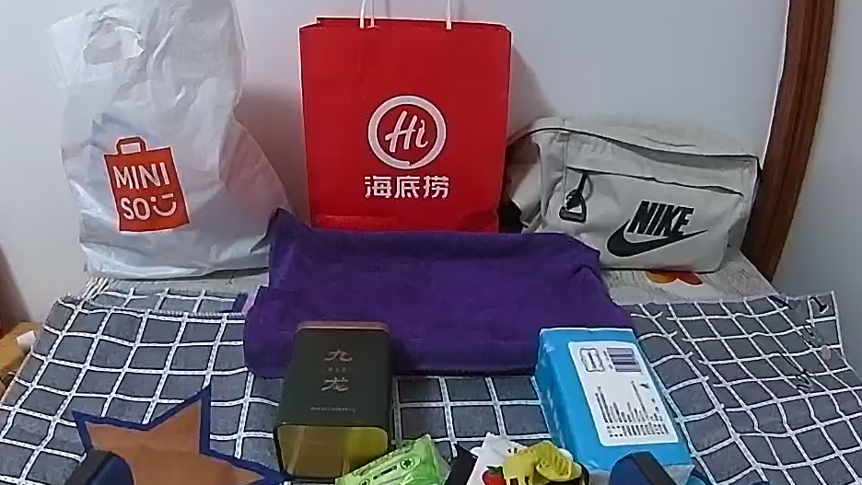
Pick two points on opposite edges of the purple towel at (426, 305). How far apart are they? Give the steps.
Actual size ≈ 36.4 cm
Endpoints: (258, 292), (628, 322)
Apparent size = √((628 - 258)² + (322 - 292)²) = 371 px
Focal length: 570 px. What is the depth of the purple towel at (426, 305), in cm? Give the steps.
Depth = focal length × actual size / apparent size = 570 × 36.4 / 371 = 55.9 cm
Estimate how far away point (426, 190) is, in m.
0.639
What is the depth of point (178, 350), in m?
0.526
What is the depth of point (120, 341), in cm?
52.9
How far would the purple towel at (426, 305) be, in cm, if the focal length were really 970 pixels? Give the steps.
Depth = focal length × actual size / apparent size = 970 × 36.4 / 371 = 95.2 cm
